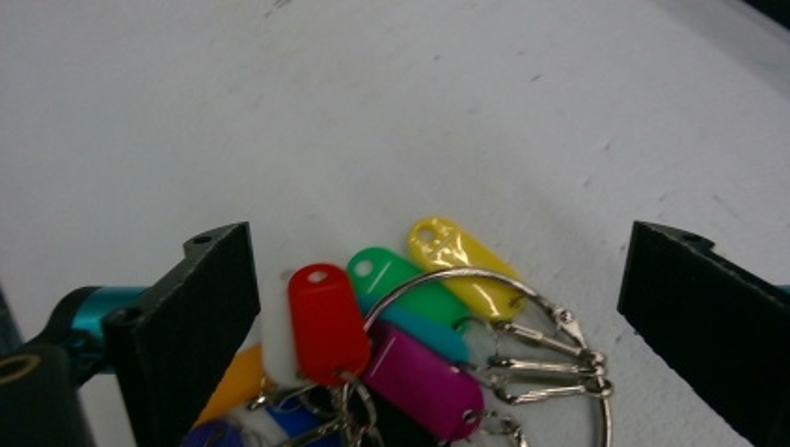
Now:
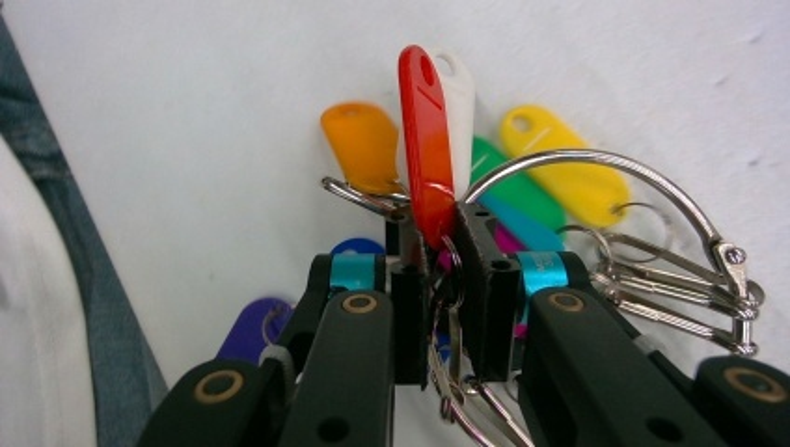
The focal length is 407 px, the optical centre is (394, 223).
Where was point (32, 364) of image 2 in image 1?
out of view
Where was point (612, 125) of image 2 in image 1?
[505, 227]
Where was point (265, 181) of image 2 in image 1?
hidden
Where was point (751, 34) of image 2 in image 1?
[604, 144]
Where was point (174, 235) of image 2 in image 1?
hidden
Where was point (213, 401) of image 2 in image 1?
on the gripper
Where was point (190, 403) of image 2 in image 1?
on the gripper
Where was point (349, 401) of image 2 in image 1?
on the gripper
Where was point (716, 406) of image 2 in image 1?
on the gripper
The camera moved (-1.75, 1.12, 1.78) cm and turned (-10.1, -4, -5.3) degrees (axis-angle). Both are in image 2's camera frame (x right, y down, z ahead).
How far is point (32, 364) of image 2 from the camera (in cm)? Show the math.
Same point in image 1: out of view, so can't triangulate
Estimated depth ~ 18.2 cm
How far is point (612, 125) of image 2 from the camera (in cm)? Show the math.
Same point in image 1: (505, 227)
Lens distortion: small
Without the rotation = (505, 227) rotated by (10.1, 4, 5.3) degrees = (540, 166)
Parallax in x = 540 - 612 = -72 px
Pixels from centre = 540 - 394 = 146 px
Depth = (focal length * move right - pixels from centre * move ahead) / parallax = (407 * (-1.75) - 146 * 1.78) / (-72) = (-712.25 - 259.88) / (-72) = -972.13 / (-72) = 13.5 cm
